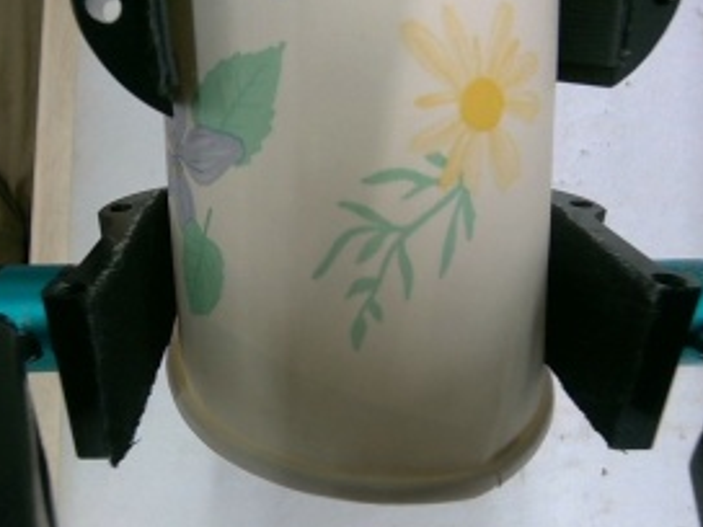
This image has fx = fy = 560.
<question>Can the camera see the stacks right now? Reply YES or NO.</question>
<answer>NO</answer>
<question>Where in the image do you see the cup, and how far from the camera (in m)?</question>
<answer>x=360, y=246, 0.061 m</answer>
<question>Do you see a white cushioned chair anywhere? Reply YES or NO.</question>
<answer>NO</answer>
